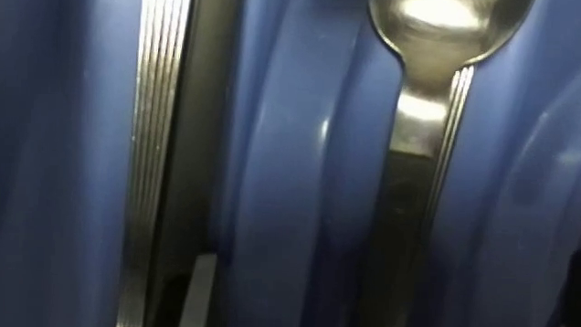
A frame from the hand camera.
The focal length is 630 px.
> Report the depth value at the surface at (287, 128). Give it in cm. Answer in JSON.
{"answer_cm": 15.2}
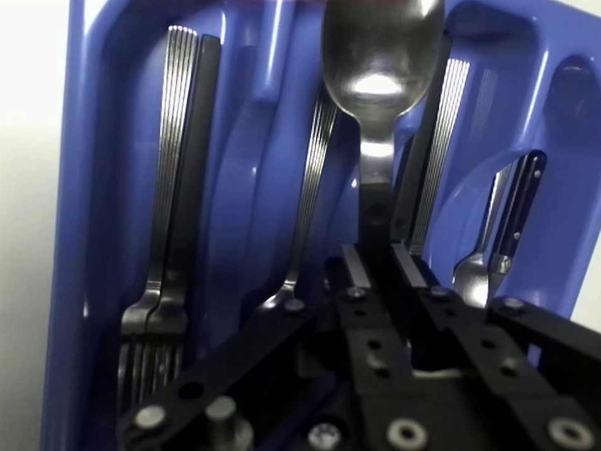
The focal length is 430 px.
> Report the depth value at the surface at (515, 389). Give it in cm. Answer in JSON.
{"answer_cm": 8.1}
